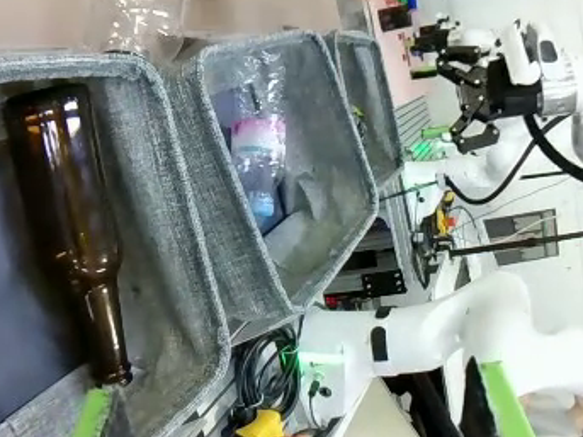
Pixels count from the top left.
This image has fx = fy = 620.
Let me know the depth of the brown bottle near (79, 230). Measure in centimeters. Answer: 35.5 cm
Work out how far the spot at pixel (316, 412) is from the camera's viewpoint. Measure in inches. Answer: 39.4 in
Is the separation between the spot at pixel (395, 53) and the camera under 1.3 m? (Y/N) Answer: N
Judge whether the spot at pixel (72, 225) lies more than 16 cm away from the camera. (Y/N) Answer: Y
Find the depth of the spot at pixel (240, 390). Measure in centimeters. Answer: 84.3 cm
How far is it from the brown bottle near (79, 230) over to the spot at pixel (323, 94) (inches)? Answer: 15.9 in
